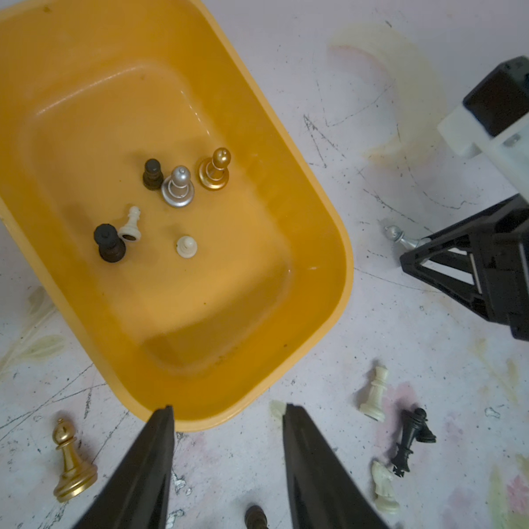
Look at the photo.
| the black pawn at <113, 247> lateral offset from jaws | left 74 millimetres |
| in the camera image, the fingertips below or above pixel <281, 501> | above |
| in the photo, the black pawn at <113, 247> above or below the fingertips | above |
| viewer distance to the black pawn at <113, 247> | 190 millimetres |
